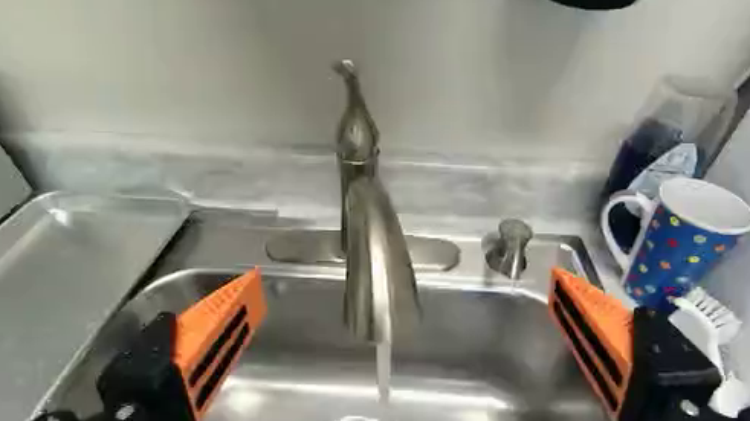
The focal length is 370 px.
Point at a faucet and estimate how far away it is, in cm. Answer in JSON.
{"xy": [376, 257], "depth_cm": 23.6}
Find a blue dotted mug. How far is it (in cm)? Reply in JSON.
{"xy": [677, 247], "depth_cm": 38.0}
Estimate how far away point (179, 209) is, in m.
0.520
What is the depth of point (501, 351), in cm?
50.1
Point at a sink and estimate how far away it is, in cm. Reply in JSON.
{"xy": [491, 385], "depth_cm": 52.9}
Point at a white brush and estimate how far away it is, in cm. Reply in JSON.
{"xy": [711, 318], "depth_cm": 38.1}
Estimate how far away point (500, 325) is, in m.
0.481
